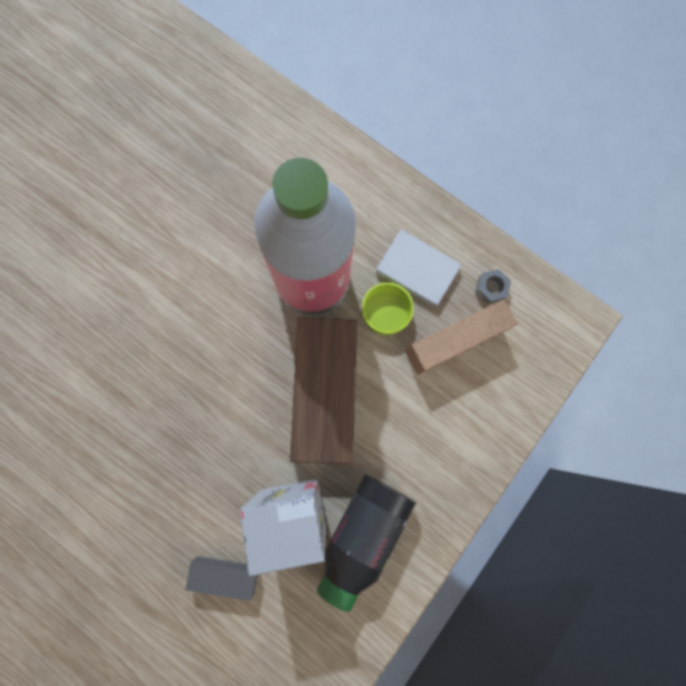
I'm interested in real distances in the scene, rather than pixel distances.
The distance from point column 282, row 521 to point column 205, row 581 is 12 centimetres.
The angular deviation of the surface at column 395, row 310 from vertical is 90°.
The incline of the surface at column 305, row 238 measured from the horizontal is 61°.
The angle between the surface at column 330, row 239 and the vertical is 29°.
